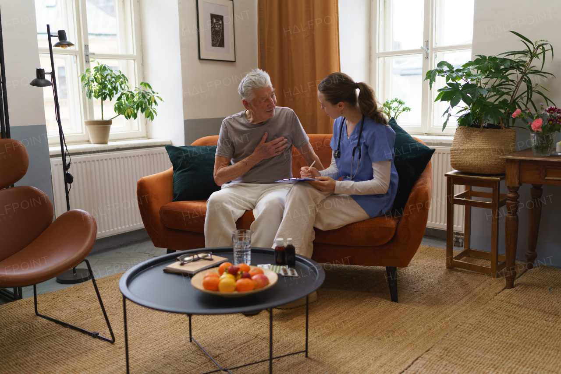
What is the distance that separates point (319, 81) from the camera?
345 cm

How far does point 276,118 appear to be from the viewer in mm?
2539

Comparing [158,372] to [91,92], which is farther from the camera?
[91,92]

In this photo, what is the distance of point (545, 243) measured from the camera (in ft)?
9.11

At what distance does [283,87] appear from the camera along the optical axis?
3705 millimetres

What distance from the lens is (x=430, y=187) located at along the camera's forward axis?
230 cm

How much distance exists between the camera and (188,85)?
11.7 feet

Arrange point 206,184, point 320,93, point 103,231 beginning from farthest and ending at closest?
point 103,231 → point 206,184 → point 320,93

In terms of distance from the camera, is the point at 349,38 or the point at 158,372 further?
the point at 349,38

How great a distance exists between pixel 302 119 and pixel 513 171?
1658mm

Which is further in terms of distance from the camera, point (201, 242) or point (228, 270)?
point (201, 242)

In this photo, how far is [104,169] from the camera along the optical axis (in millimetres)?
3229

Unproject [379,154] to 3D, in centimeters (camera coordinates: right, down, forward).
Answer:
(46, -15, 217)

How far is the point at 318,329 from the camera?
6.56 feet

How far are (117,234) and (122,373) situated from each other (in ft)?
6.15

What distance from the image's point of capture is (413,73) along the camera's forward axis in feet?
12.0

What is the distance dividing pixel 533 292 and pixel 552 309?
21 centimetres

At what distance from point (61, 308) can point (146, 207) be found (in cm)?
67

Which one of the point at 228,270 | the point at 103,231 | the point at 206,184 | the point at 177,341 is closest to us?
the point at 228,270

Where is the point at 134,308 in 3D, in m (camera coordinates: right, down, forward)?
(-0.72, 0.59, 2.28)

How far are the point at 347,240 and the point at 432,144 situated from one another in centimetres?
142

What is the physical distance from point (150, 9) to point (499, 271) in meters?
3.10

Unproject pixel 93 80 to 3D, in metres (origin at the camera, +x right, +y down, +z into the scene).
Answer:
(-1.29, -0.73, 3.19)
